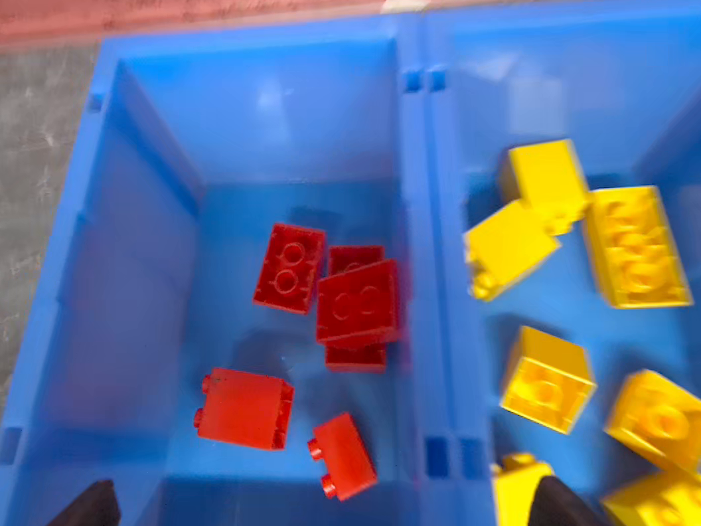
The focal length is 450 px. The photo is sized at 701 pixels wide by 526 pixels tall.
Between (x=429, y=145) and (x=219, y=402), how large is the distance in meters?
0.152

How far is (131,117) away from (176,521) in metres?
0.195

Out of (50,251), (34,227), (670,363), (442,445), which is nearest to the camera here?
(442,445)

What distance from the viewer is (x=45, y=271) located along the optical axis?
6.56 inches

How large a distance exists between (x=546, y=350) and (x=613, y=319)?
54 mm

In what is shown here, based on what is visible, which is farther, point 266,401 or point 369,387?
point 369,387

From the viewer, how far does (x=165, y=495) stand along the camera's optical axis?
0.237 m

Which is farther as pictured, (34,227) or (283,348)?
(34,227)

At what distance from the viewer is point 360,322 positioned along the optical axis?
21.9cm

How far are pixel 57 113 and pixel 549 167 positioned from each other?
0.358 meters

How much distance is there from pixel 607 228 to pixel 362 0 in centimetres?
26.3

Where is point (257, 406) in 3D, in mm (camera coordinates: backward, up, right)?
(-221, -66, -46)

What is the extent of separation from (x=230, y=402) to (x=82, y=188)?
115 mm

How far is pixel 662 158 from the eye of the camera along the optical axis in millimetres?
263

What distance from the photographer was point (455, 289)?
0.157 metres

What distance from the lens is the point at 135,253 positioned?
21.4 cm

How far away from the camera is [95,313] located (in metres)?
0.182

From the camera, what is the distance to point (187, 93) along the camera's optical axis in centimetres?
22.3

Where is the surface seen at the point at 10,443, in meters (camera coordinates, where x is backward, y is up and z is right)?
(-0.146, -0.057, -0.115)

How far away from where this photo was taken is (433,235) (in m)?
0.164

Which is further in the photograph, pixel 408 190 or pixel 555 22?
pixel 555 22

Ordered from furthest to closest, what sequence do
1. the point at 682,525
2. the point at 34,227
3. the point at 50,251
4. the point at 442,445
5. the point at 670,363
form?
the point at 34,227 > the point at 670,363 > the point at 682,525 > the point at 50,251 > the point at 442,445

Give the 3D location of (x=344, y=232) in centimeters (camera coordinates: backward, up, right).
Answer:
(-28.3, 1.8, -0.5)
